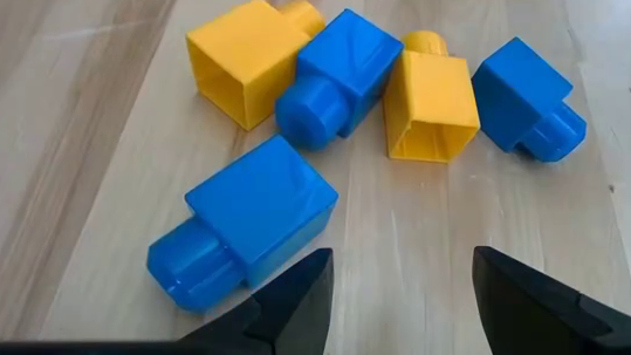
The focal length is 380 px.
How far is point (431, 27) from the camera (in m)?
0.220
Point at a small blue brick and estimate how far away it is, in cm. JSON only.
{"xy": [348, 56], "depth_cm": 15.4}
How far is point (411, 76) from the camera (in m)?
0.157
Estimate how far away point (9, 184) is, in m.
0.132
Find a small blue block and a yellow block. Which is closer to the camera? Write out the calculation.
Small blue block: pixel (262, 205), depth ≈ 11.9 cm
Yellow block: pixel (431, 118), depth ≈ 15.1 cm
Comparison: 11.9 < 15.1
Closer: small blue block
